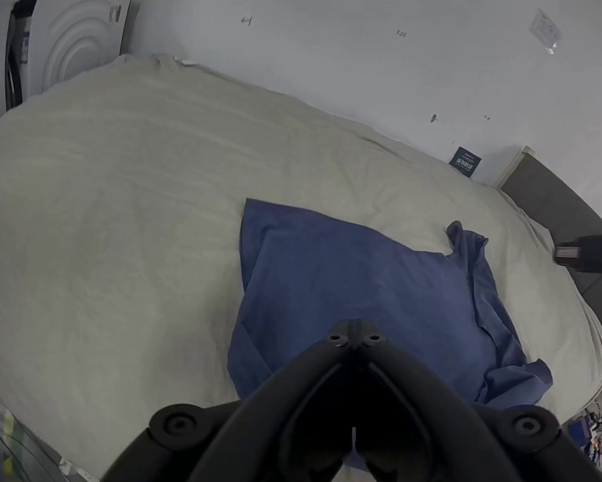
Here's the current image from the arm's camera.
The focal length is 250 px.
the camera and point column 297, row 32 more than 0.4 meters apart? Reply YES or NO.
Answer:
YES.
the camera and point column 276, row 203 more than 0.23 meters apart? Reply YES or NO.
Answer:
YES.
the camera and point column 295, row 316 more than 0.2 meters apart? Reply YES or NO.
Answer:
YES.
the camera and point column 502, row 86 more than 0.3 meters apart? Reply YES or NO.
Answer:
YES.
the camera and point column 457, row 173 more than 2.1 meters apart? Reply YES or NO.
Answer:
NO.
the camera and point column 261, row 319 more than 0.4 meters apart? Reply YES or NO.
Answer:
NO.
